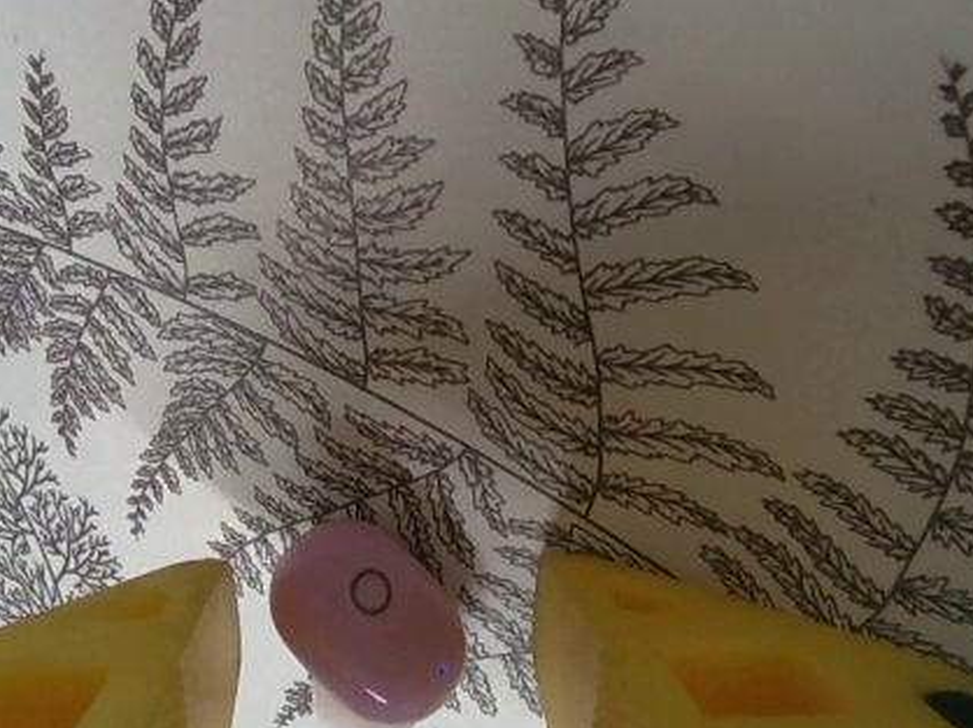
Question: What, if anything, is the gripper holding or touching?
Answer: It doesn't appear to hold anything

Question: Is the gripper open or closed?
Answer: The gripper is open, with a gap between its two jaws.

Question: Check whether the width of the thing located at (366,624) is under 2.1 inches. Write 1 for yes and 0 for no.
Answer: 1

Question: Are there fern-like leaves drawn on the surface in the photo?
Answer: Yes, dark line drawings of fern-like leaves cover the surface.

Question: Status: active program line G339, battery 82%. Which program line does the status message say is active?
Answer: G339

